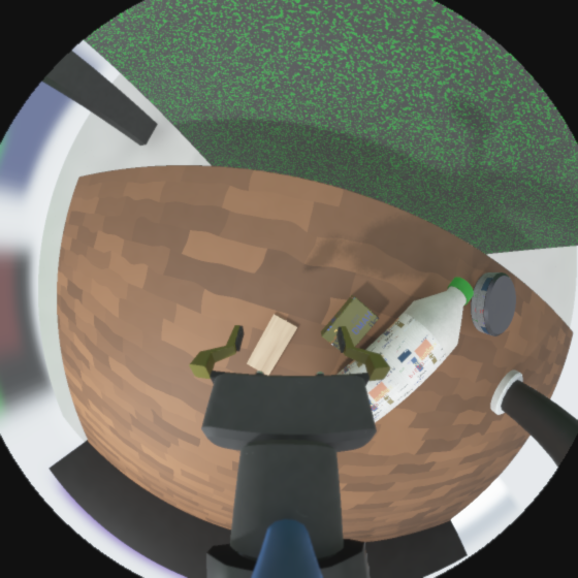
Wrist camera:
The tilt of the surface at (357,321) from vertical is 90°.
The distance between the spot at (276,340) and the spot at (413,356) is 14.0cm.
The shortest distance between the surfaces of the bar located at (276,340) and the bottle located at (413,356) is 5.7cm.
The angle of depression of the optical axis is 84°.
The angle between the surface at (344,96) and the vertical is 0°.
